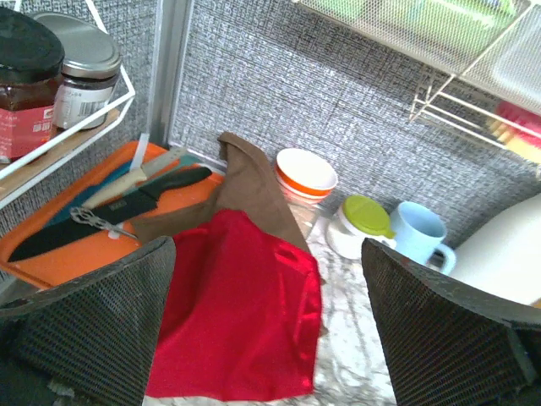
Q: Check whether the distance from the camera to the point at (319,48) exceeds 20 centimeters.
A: yes
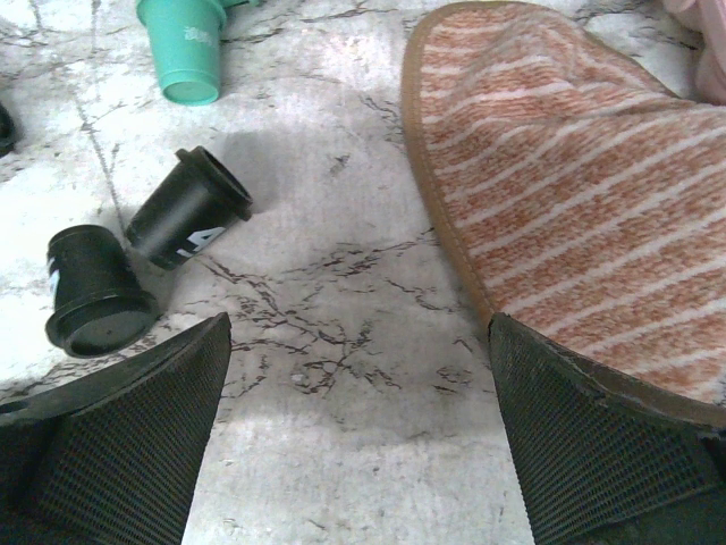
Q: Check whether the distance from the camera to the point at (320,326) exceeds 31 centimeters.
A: no
